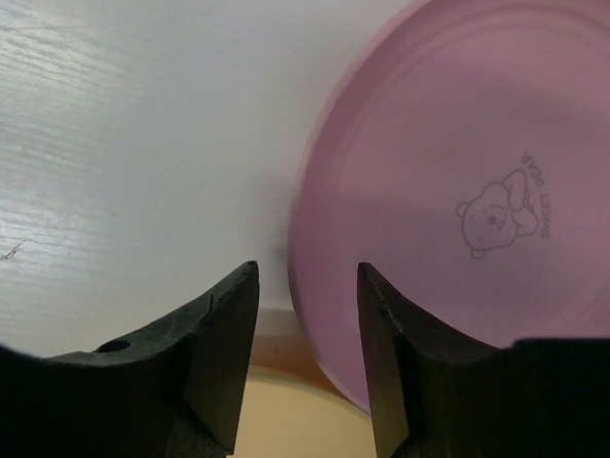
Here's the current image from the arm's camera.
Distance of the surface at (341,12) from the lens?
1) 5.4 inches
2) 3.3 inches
1
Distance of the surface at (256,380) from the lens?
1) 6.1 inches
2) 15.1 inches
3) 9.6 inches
1
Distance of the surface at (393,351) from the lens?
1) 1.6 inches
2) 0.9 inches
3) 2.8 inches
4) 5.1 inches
3
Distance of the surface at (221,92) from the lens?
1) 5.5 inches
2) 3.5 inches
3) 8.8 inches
1
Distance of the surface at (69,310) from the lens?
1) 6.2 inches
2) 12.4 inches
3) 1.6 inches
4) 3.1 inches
1
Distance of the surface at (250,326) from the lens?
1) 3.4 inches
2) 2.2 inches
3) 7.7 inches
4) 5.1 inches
4
